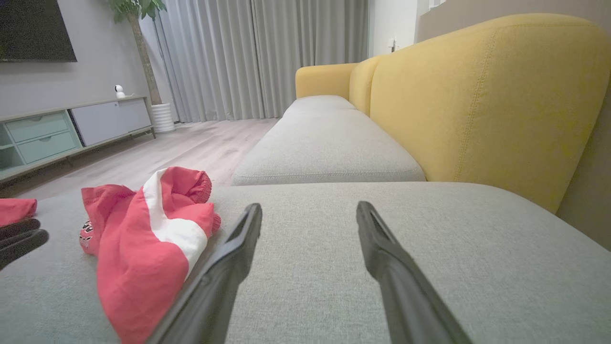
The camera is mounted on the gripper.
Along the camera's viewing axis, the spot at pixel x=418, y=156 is 711 mm out.
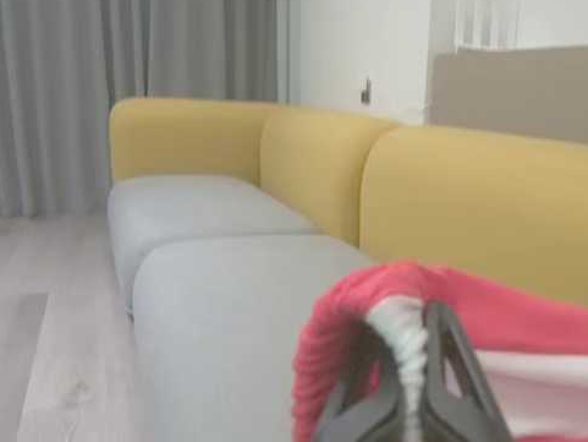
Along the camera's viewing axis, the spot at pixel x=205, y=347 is 989 mm out.
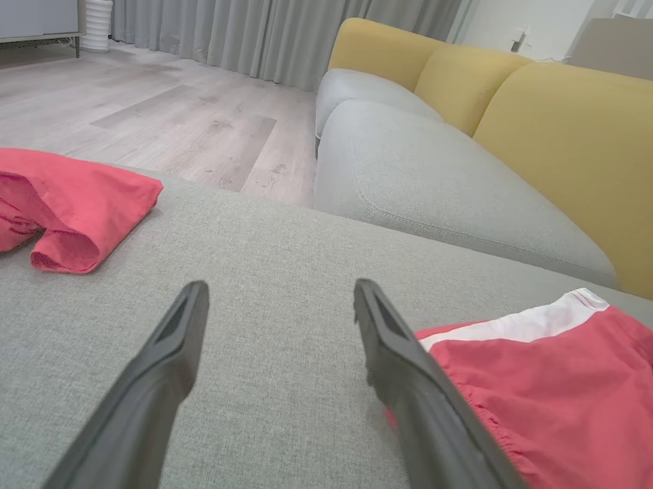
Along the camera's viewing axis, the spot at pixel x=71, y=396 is 188 mm out.
